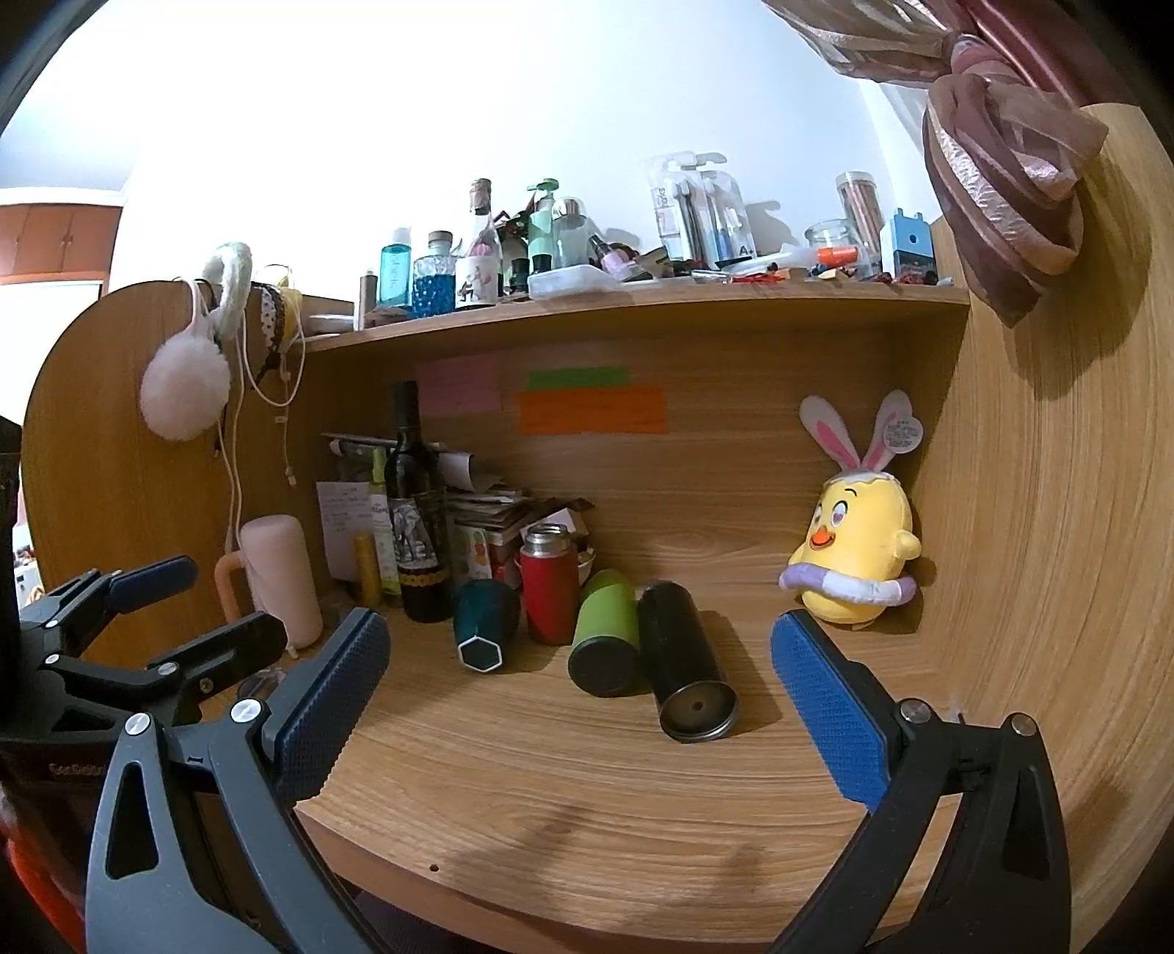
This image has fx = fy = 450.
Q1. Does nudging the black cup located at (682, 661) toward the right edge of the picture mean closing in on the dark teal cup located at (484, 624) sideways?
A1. no

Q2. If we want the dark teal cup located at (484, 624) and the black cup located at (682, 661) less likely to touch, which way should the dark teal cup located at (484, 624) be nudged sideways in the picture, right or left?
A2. left

